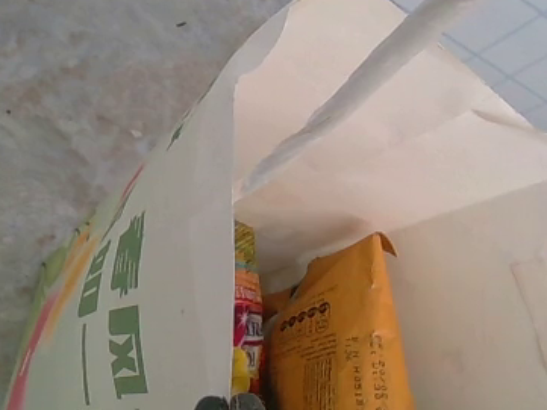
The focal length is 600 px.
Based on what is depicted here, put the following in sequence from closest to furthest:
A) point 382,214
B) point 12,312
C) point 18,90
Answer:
point 382,214 < point 12,312 < point 18,90

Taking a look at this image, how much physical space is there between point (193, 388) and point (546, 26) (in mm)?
648

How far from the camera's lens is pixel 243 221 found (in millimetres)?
269

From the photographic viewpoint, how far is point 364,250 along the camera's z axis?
0.255 meters

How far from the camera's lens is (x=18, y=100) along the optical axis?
369 millimetres

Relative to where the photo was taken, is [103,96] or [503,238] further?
[103,96]

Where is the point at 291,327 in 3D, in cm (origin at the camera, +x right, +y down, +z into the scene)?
(0.8, 5.6, 27.1)

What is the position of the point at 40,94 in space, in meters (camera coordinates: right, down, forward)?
(-0.153, -0.073, 0.380)

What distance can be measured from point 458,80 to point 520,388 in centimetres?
12.0

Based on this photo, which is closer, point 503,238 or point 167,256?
point 167,256

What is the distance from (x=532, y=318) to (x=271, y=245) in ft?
0.382

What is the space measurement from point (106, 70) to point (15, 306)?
183 millimetres

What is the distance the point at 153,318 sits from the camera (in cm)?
12.2

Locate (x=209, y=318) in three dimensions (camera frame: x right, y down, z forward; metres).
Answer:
(-0.011, 0.020, 0.104)

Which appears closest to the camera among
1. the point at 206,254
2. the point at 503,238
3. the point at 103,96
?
the point at 206,254

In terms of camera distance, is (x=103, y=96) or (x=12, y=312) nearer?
(x=12, y=312)

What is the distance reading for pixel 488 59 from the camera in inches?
26.91

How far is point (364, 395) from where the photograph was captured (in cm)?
22.6

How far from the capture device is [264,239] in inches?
11.00

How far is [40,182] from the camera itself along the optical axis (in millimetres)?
358

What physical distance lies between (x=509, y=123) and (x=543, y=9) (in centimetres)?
51.2

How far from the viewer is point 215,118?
0.389 feet

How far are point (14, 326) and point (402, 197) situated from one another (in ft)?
0.736
